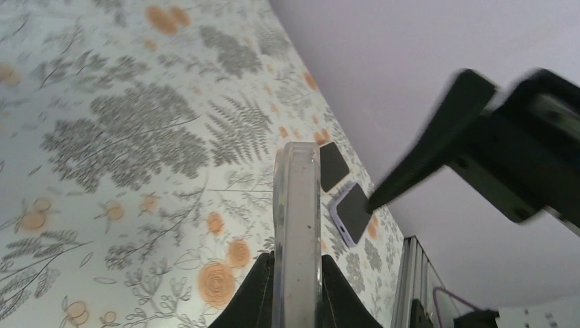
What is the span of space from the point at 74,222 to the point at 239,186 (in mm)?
166

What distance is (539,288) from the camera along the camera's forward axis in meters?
0.696

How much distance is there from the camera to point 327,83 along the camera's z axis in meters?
0.727

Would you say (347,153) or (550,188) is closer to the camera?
(550,188)

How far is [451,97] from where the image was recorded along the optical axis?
13.8 cm

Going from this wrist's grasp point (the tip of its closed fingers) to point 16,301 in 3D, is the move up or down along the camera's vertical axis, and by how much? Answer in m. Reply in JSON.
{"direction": "down", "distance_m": 0.041}

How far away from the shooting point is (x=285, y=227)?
0.240ft

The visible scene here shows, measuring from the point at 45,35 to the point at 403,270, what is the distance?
67.3 centimetres

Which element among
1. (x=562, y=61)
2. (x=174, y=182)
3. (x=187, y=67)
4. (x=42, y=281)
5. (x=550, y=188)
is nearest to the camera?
(x=550, y=188)

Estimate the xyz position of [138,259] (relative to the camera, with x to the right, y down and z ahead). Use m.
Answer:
(-0.113, 0.071, 0.218)

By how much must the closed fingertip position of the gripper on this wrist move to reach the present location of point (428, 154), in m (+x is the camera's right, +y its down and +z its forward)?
(0.060, -0.038, 0.038)

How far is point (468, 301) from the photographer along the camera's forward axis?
77.3cm

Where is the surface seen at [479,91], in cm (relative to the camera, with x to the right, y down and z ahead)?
(8.7, -3.3, 13.5)

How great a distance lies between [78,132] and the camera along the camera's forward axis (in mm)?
222

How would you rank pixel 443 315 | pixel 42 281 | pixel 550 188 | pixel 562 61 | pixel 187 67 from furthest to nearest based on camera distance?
pixel 443 315, pixel 562 61, pixel 187 67, pixel 42 281, pixel 550 188

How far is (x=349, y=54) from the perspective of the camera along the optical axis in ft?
2.258

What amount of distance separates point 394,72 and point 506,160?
0.554 metres

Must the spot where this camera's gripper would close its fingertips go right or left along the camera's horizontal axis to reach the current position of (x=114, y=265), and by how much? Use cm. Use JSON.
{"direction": "left", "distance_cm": 12.4}

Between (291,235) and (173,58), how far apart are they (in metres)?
0.333

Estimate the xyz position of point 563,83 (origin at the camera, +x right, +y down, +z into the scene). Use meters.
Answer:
(0.126, -0.037, 0.135)

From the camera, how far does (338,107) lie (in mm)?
737

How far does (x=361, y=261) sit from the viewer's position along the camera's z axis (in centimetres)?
49.2

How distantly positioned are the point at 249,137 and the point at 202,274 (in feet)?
0.628

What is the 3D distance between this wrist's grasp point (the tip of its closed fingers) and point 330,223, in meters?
0.375

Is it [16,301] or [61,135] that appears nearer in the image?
[16,301]

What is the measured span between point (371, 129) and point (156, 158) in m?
0.560
